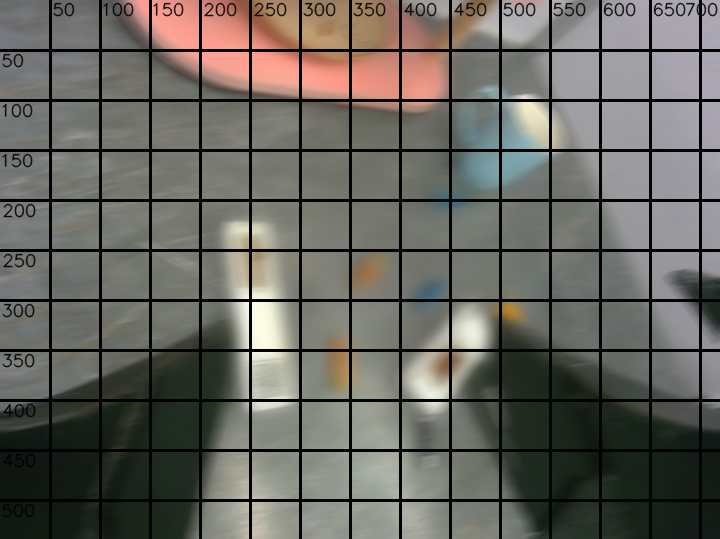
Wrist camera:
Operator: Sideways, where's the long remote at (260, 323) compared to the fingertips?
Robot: Left: 7.7 cm
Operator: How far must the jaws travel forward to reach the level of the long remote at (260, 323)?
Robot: 10.3 cm
